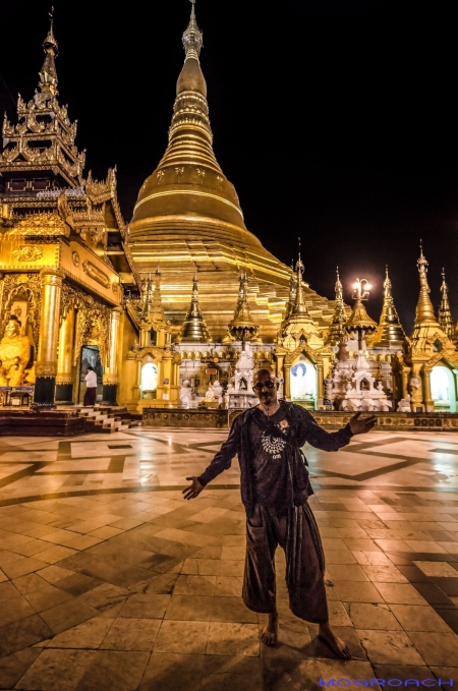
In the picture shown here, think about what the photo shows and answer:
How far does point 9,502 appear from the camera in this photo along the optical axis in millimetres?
4410

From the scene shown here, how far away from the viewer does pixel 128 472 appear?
6.05 meters

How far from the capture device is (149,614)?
87.3 inches

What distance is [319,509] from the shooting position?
13.9 feet

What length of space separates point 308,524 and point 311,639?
587 millimetres

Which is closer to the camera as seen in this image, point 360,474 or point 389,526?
point 389,526

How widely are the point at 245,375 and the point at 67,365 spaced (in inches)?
285

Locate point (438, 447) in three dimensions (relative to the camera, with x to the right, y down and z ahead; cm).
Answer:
(511, 249, 941)

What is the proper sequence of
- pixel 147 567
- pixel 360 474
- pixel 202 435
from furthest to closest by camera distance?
pixel 202 435
pixel 360 474
pixel 147 567

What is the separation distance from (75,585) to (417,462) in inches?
258

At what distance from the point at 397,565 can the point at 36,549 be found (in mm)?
2852

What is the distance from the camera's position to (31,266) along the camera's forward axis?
38.2 feet

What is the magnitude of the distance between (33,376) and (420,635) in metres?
12.9

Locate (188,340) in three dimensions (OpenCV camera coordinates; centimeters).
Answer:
(-218, -28, 2092)

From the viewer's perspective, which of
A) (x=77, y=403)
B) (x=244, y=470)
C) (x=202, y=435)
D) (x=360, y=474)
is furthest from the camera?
(x=77, y=403)

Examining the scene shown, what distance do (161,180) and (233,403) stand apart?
2664cm

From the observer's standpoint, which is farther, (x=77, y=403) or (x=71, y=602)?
(x=77, y=403)

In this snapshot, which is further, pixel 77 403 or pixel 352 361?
pixel 352 361

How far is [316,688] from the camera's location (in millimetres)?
1658

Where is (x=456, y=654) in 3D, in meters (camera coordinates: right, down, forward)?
(1.11, 1.51, 1.89)

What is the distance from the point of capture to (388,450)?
8.75 metres

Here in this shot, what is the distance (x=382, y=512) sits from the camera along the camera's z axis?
416cm

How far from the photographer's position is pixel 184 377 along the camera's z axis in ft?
66.4
